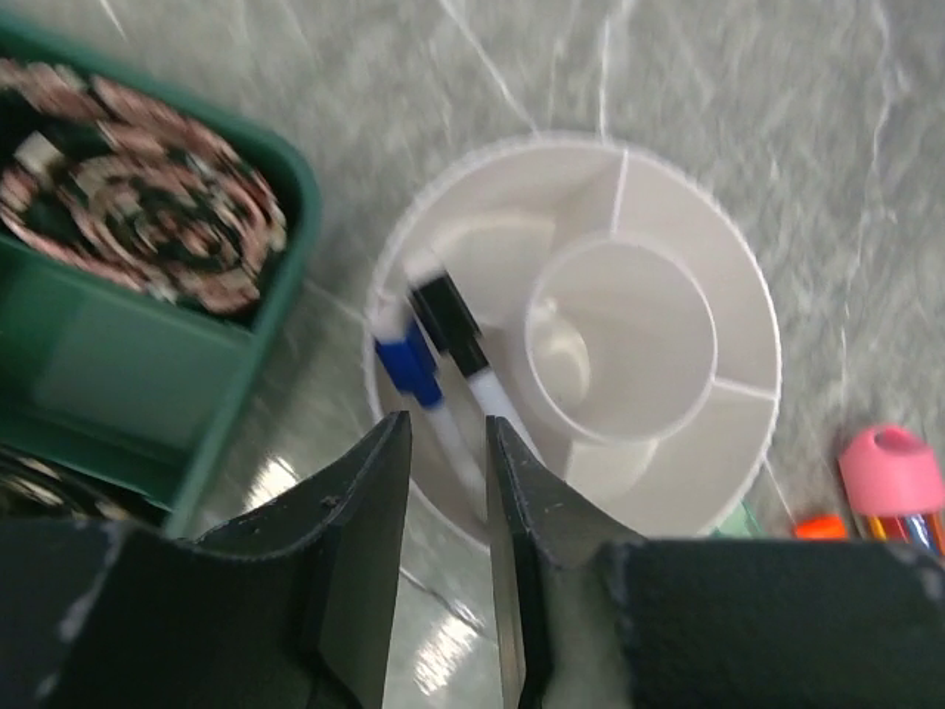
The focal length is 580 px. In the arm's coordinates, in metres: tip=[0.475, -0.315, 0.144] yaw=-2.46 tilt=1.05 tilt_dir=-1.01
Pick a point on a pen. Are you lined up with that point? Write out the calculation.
Pen: pixel (405, 355)
Where the gripper would land, going straight down: (425, 430)
Error right in the image: about -0.008 m
Error up in the image: about 0.023 m
Image right, in the arm's axes = (cos(yaw), sin(yaw)) = (cos(-2.46), sin(-2.46)) = (-0.777, -0.630)
Image up, in the arm's axes = (-sin(yaw), cos(yaw)) = (0.630, -0.777)
Move = error right * image right + error up * image up = -0.008 * (-0.777, -0.630) + 0.023 * (0.630, -0.777) = (0.021, -0.013) m
Goal = tip + move = (0.475, -0.315) + (0.021, -0.013) = (0.496, -0.328) m
Distance to move = sqrt(0.021^2 + (-0.013)^2) = 0.025 m
Lined up (within 0.02 m)? 0.025 >= 0.02, so no
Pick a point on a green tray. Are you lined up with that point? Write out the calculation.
Green tray: pixel (126, 387)
Where the gripper would land, going straight down: (425, 430)
Error right in the image: about -0.120 m
Error up in the image: about 0.017 m
Image right, in the arm's axes = (cos(yaw), sin(yaw)) = (cos(-2.46), sin(-2.46)) = (-0.777, -0.630)
Image up, in the arm's axes = (-sin(yaw), cos(yaw)) = (0.630, -0.777)
Move = error right * image right + error up * image up = -0.120 * (-0.777, -0.630) + 0.017 * (0.630, -0.777) = (0.104, 0.062) m
Goal = tip + move = (0.475, -0.315) + (0.104, 0.062) = (0.579, -0.253) m
Distance to move = sqrt(0.104^2 + 0.062^2) = 0.121 m
Lined up (within 0.02 m)? 0.121 >= 0.02, so no
